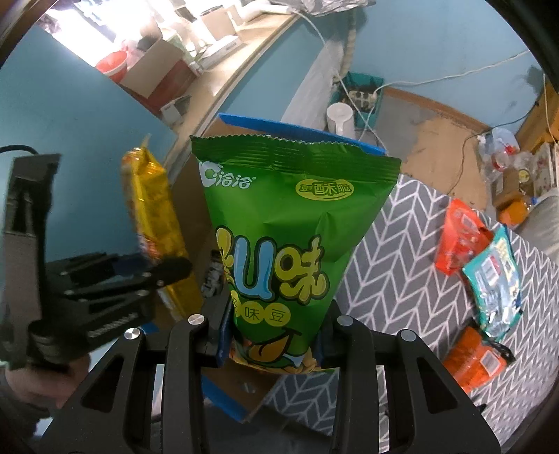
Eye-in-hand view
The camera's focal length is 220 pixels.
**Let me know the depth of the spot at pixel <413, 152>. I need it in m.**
That's 0.911 m.

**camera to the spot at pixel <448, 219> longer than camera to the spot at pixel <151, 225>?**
yes

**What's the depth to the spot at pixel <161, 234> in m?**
Maybe 0.153 m.

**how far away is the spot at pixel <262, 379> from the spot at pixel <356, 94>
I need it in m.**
Straight line: 1.326 m.

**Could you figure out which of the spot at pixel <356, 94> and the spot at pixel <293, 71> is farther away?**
The spot at pixel <356, 94> is further away.

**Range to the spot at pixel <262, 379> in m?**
The spot at pixel <262, 379> sits about 0.243 m away.

